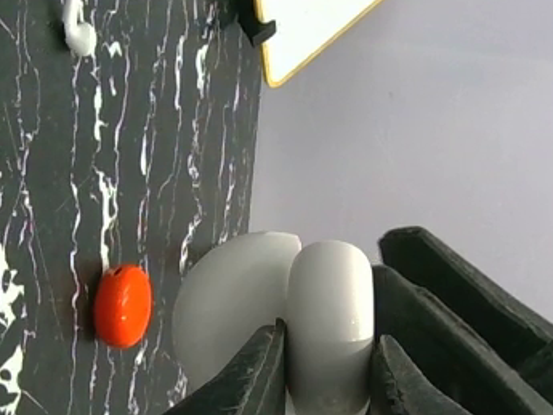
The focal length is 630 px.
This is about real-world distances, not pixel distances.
### Distance from the point at (53, 255) to the point at (88, 391)?
Approximately 0.096 m

### From where this photo was taken, how far away is the point at (306, 111)?
Approximately 0.786 m

### Find the distance between the point at (544, 140) and the camera.
Approximately 0.737 m

### Need depth of the point at (88, 391) from the camera.
Approximately 0.366 m

### Given the point at (371, 149) and the point at (53, 255), return the one closer to the camera.
The point at (53, 255)

### Which is the more faraway one, the point at (366, 16) or the point at (246, 239)?
The point at (366, 16)

